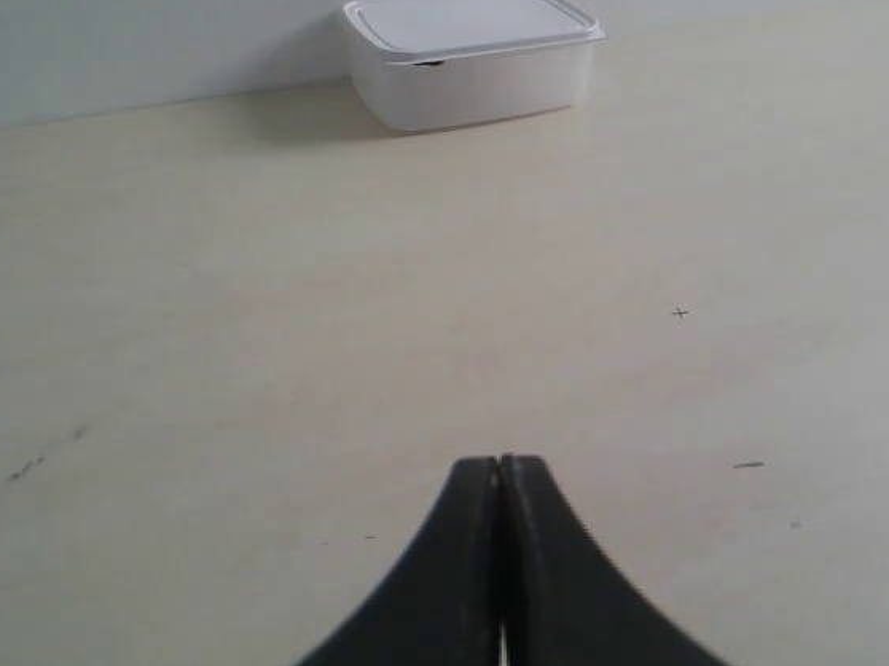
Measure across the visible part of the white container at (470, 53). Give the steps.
Actual span ≈ 19.5 cm
Opposite edges: (348, 69), (594, 46)
Span in the image = sqrt((594 - 348)^2 + (69 - 46)^2) = 247 px
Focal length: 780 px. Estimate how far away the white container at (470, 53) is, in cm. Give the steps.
Depth = focal length * actual span / span in the image = 780 * 19.5 / 247 = 61.6 cm
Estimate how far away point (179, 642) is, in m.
0.273
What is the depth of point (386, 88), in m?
0.569
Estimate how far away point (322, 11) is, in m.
0.632
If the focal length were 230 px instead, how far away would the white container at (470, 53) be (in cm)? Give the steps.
Depth = focal length * actual span / span in the image = 230 * 19.5 / 247 = 18.2 cm
